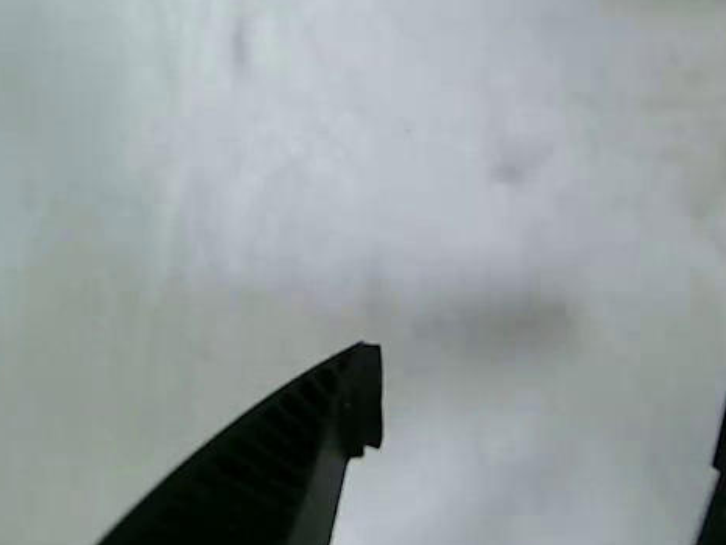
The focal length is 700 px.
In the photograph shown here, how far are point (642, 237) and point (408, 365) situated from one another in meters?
0.062

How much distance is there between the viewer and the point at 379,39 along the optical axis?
0.176 m

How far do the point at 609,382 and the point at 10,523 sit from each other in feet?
0.486

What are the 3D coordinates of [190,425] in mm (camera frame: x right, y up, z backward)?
(-41, -37, -174)

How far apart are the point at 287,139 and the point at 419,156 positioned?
0.111 ft

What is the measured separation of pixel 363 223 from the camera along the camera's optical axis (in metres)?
0.172

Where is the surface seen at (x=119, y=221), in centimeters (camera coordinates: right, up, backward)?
(-6.1, 1.3, -18.4)

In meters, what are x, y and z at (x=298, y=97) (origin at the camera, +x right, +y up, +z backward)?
(-0.016, 0.044, -0.179)

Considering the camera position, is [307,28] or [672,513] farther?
[307,28]

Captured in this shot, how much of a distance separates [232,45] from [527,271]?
0.095 m

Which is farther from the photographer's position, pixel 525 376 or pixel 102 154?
pixel 102 154

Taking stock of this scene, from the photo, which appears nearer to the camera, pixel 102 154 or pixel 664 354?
pixel 664 354

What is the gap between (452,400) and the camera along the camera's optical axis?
16.3cm

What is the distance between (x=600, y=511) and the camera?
0.507 feet

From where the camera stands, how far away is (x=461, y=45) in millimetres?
172

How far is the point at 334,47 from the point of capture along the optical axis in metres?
0.178

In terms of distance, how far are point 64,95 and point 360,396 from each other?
122mm

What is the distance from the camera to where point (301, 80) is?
179mm

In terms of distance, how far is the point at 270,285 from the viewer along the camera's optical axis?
0.174 meters

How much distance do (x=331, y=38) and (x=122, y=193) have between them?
0.066 meters

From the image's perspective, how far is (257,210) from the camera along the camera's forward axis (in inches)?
6.97
